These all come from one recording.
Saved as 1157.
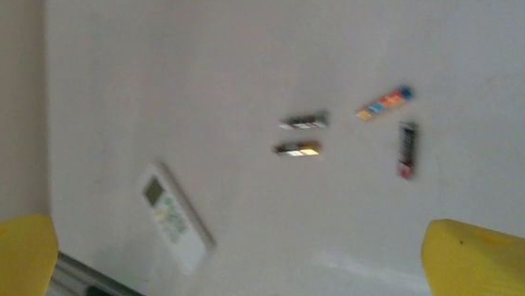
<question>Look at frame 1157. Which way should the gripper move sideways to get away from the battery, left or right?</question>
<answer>left</answer>
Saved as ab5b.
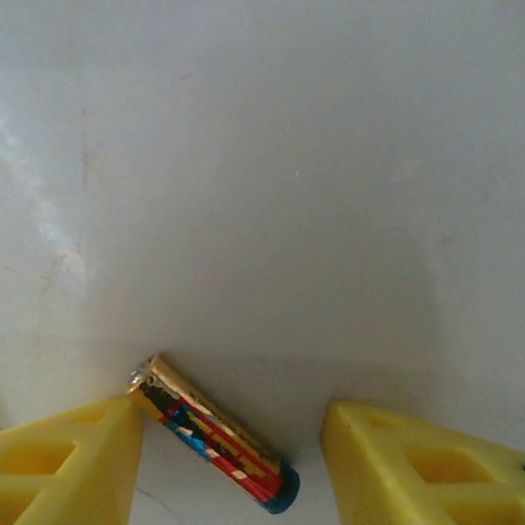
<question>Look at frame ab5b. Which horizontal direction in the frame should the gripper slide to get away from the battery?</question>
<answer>right</answer>
